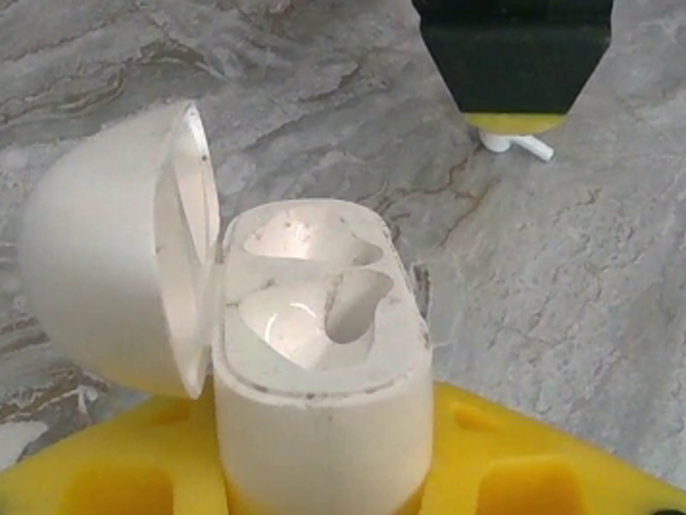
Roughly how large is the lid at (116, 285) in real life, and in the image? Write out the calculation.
Actual size: about 2.7 cm
Edge pixels: (112, 379), (124, 122)
Apparent size = sqrt((124 - 112)^2 + (379 - 122)^2) = 257 px
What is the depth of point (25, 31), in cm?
38.2
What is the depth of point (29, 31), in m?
0.382
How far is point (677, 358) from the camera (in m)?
0.261
